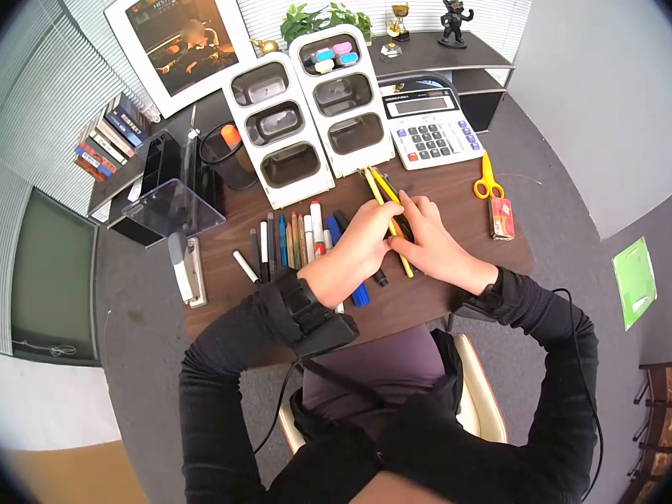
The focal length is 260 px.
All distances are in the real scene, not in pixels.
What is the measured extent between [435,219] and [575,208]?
149.5 centimetres

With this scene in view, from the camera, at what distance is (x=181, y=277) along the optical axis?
363mm

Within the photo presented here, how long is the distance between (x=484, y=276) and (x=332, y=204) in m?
0.246

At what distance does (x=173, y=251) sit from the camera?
0.364 meters

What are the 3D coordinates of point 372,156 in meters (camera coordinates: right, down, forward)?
(0.057, -0.149, 0.385)

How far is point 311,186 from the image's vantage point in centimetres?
38.3

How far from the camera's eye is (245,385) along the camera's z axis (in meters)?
1.038

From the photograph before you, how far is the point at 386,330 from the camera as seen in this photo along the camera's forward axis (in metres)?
0.338

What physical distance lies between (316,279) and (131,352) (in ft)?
5.746

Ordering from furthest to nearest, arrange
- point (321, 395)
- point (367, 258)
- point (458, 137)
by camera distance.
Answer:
1. point (321, 395)
2. point (458, 137)
3. point (367, 258)

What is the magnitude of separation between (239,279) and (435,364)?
1.475ft

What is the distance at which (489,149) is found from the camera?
1.210 meters

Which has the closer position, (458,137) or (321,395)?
(458,137)

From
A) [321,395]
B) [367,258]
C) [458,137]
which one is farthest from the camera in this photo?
[321,395]

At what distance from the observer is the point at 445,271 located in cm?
27.7

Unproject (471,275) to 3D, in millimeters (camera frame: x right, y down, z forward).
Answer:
(155, 28, 268)

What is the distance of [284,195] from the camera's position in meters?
0.387

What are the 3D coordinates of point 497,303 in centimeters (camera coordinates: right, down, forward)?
(18.9, 6.2, 25.6)

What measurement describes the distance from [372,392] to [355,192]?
358mm

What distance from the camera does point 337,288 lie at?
10.28 inches

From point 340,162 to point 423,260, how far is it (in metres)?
0.198
